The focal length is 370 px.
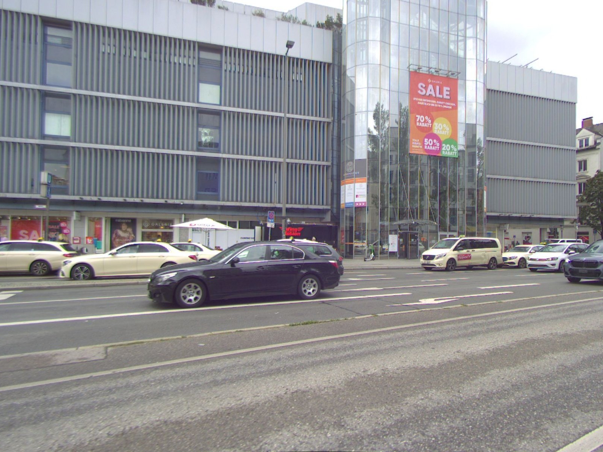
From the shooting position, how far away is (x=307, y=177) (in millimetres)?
34371

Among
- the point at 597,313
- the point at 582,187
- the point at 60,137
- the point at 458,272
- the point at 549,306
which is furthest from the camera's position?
the point at 582,187

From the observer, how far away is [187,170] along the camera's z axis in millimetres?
31747

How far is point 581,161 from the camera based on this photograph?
56.9 meters

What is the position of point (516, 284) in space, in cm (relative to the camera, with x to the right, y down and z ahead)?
(675, 176, 1121)

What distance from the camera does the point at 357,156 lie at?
3018 cm

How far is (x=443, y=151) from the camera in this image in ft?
104

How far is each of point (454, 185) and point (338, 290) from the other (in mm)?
25640

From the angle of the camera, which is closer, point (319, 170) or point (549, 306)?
point (549, 306)

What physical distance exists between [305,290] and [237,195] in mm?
23691

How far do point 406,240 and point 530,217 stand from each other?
21505 millimetres

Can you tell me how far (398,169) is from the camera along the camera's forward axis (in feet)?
116

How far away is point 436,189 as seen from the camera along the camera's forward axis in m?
31.5

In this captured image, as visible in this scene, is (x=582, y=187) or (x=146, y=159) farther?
(x=582, y=187)

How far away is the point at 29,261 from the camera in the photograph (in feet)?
53.9

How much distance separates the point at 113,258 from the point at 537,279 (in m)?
15.4

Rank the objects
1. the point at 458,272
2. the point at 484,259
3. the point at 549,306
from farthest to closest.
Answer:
1. the point at 484,259
2. the point at 458,272
3. the point at 549,306

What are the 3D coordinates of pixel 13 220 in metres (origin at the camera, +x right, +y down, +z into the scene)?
(-23.18, -0.40, 31.53)

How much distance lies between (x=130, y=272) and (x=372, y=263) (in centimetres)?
1327

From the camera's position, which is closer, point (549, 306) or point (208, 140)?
point (549, 306)

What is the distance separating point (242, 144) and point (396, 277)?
23015 mm

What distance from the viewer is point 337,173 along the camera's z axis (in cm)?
3545

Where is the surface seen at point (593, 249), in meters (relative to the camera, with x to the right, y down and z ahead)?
(10.87, 0.82, 13.15)
